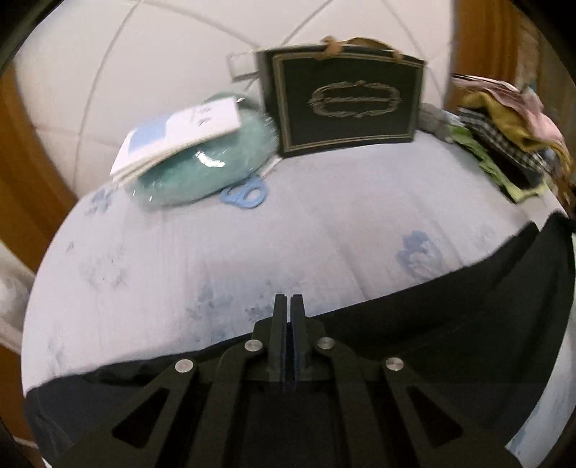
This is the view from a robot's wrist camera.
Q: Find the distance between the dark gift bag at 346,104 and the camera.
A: Maybe 11.5 in.
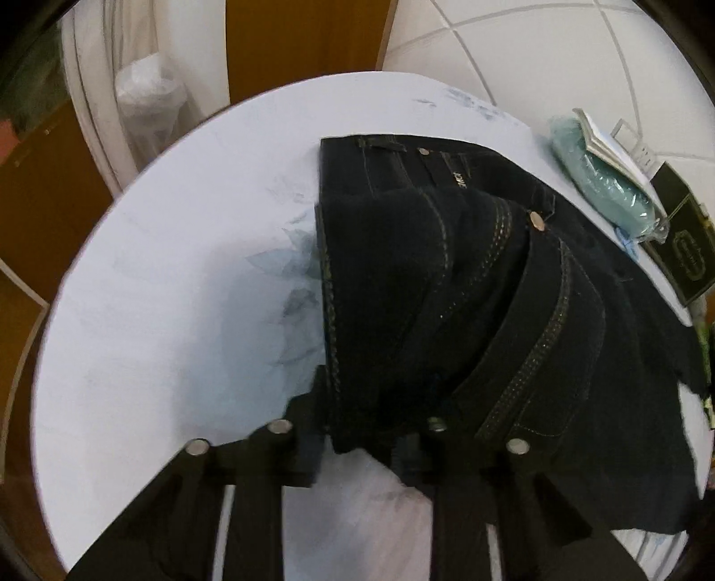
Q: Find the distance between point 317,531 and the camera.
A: Maybe 4.1 in.
